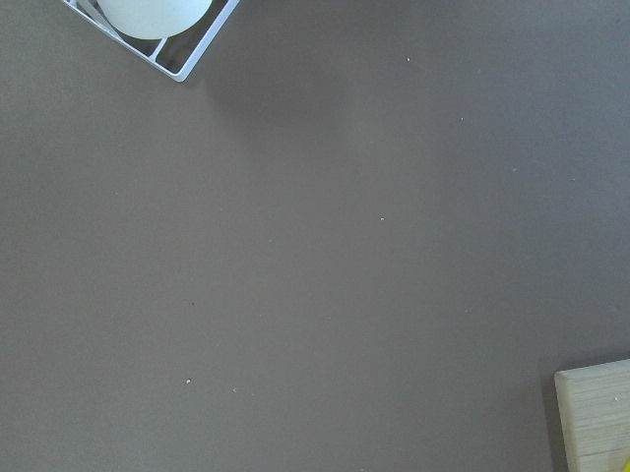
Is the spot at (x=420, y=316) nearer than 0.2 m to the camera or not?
no

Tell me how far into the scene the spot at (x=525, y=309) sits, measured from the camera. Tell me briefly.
Somewhere near 0.378 m.

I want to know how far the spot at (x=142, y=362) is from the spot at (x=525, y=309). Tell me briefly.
About 0.316 m, straight-line.

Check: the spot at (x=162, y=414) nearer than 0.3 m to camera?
no

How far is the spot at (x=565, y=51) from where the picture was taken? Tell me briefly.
0.384 m or so.

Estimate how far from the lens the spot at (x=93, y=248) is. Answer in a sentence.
I'd estimate 0.370 m.

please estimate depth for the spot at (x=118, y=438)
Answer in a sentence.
The spot at (x=118, y=438) sits about 0.367 m away.

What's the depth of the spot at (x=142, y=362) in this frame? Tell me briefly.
Maybe 0.369 m.

